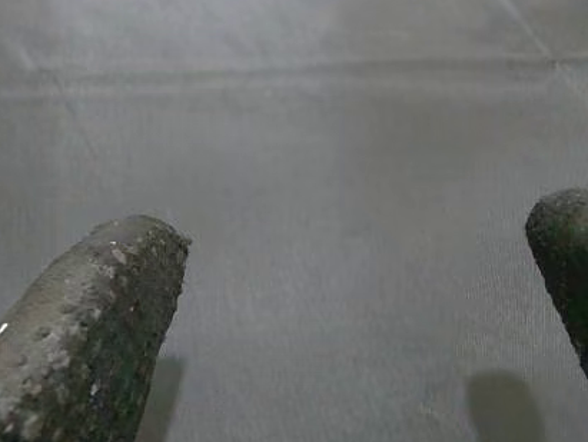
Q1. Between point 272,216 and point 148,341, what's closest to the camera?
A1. point 148,341

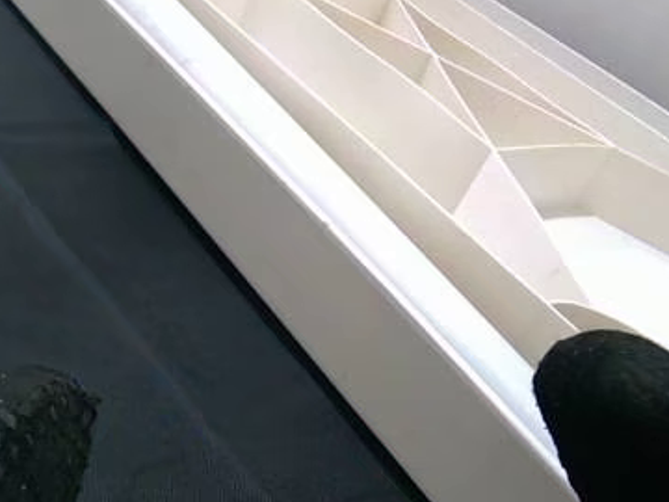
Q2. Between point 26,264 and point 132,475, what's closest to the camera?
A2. point 132,475

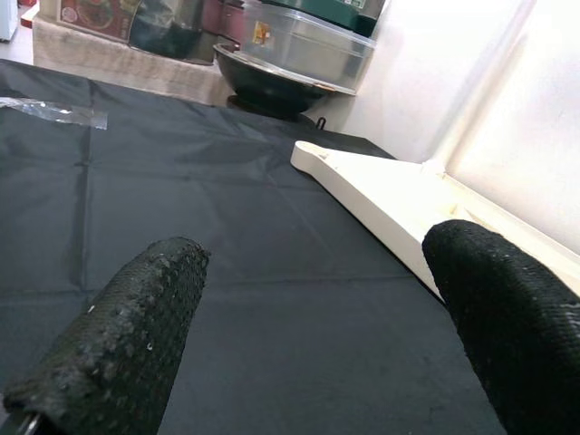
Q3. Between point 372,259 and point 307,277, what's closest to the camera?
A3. point 307,277

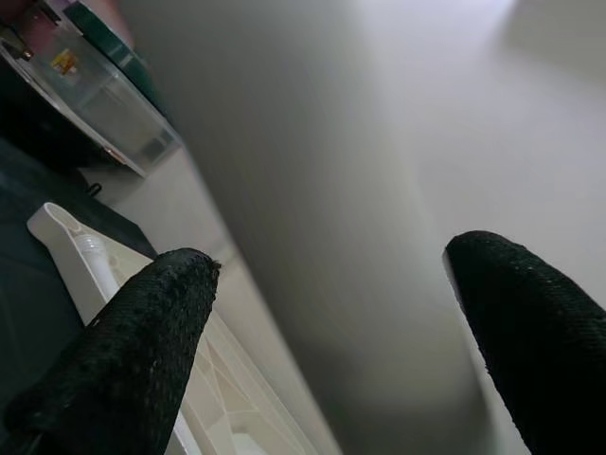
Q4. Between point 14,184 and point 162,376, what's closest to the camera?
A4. point 162,376

